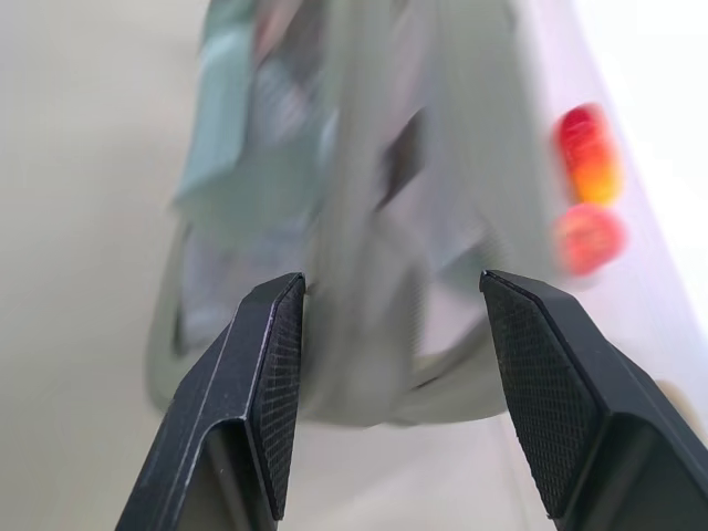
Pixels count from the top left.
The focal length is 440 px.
Depth comparison of the spot at pixel (x=575, y=383) and the spot at pixel (x=304, y=376): the farther is the spot at pixel (x=304, y=376).
Between the spot at pixel (x=304, y=376) and the spot at pixel (x=575, y=383), the distance is 2.2 inches.
Along the camera's viewing axis, the spot at pixel (x=572, y=303) is 3.0 inches out.
distance from the spot at pixel (x=531, y=412) to the spot at pixel (x=357, y=326) is roughly 1.6 inches
The photo places the spot at pixel (x=314, y=300) at a depth of 3.9 inches.
The distance separating the spot at pixel (x=572, y=303) and the spot at pixel (x=499, y=343) is roughly 0.8 inches.
The distance from the camera to the spot at pixel (x=357, y=326) comes out to 4.0 inches.
